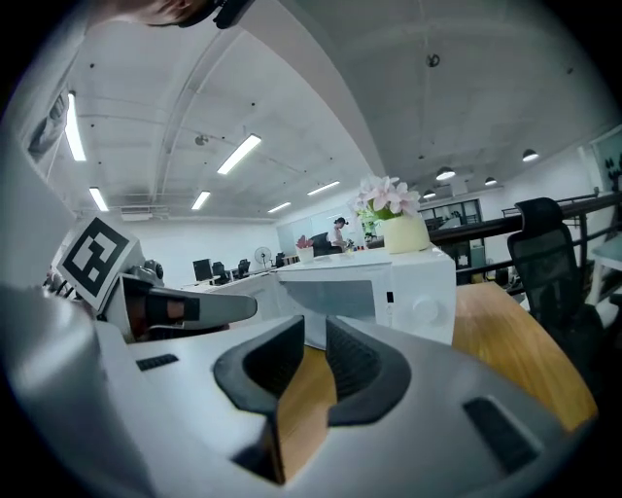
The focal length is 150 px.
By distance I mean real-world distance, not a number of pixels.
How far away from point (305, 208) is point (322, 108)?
11.658 ft

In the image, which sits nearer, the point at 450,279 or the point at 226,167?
the point at 450,279

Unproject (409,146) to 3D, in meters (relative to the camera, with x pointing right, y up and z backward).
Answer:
(1.935, 2.044, -2.390)

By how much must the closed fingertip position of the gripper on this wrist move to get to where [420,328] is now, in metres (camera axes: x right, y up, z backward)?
(0.171, -0.078, -0.078)

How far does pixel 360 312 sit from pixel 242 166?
12.306 ft

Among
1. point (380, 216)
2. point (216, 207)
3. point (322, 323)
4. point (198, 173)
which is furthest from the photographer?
point (216, 207)

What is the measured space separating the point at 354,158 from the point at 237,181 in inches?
121.29

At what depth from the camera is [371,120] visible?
178.7 cm

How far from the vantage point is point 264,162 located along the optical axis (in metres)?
3.03

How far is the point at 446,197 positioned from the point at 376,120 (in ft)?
14.87

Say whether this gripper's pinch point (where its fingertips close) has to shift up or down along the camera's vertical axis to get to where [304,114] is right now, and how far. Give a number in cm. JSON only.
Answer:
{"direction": "up", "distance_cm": 227.7}

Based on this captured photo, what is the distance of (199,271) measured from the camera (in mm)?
2672

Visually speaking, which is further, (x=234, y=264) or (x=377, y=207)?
(x=234, y=264)

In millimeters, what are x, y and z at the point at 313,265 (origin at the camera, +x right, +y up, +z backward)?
(-6, -52, -381)

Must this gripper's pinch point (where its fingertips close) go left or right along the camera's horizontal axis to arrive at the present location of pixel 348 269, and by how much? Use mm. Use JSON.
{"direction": "right", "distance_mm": 71}

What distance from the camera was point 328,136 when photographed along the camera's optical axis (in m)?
2.58

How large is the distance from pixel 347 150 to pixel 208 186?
3.73 metres

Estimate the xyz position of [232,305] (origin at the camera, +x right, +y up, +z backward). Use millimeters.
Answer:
(-75, -55, -117)

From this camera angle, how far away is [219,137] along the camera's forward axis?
2.06 metres

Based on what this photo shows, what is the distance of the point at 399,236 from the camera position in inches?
10.84

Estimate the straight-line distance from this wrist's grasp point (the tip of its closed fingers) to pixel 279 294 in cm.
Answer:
34.1

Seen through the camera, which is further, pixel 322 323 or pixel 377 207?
pixel 322 323

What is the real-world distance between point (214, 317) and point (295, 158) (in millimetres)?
3676

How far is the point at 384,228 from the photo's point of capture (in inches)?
12.35

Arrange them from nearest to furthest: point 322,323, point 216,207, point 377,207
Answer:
1. point 377,207
2. point 322,323
3. point 216,207

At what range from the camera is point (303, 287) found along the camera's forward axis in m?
0.52

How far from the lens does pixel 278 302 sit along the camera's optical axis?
41.4cm
